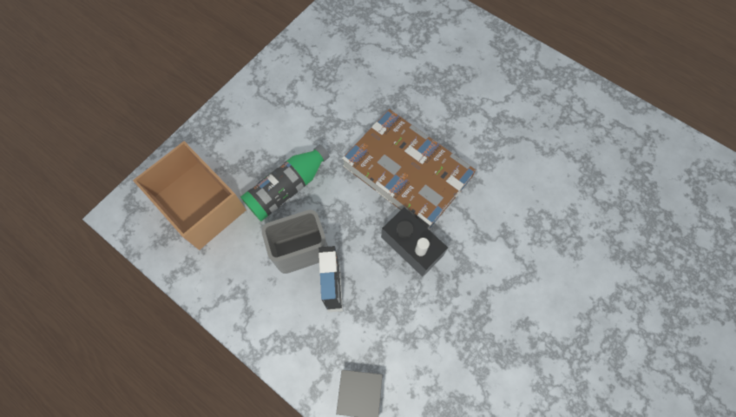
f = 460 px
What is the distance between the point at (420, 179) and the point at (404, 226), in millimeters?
108
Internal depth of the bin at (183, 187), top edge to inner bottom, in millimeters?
72
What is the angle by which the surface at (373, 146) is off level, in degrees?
0
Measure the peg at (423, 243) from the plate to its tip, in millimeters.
39
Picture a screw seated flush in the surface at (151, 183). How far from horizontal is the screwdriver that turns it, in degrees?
0
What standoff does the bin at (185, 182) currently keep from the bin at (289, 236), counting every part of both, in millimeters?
79
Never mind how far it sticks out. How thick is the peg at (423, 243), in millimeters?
18
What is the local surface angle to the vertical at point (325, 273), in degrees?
90
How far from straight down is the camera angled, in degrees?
21
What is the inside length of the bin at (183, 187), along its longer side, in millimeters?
131
